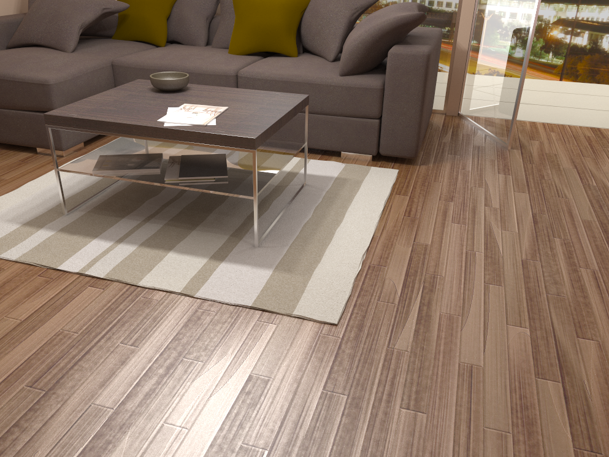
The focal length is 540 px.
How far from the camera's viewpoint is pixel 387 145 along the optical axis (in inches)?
145

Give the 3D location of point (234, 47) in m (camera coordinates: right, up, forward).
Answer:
(-0.54, 1.39, 4.17)

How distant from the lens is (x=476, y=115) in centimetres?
455

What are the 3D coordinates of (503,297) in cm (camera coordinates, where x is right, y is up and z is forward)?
(85, -29, 232)

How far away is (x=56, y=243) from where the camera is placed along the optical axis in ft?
8.64

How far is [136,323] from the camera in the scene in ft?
6.90

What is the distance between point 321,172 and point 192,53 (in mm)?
1442

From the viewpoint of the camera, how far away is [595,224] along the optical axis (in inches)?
117

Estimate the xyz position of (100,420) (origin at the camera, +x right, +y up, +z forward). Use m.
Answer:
(-0.63, -0.59, 1.67)

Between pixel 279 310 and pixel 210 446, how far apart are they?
0.70 meters

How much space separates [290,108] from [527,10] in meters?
2.03

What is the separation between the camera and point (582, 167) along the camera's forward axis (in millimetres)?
3766

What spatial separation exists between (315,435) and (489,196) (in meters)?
2.13

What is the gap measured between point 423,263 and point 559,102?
3709 mm

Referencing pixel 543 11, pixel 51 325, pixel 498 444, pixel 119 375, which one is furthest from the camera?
pixel 543 11

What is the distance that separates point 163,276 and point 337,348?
0.87 metres

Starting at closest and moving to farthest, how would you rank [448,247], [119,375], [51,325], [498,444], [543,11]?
[498,444]
[119,375]
[51,325]
[448,247]
[543,11]

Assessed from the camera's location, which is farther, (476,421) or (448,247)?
(448,247)

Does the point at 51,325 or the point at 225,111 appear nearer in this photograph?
the point at 51,325

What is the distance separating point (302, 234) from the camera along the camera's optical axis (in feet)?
9.09

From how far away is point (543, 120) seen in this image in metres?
4.80

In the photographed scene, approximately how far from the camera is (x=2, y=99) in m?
3.62

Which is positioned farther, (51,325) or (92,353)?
(51,325)
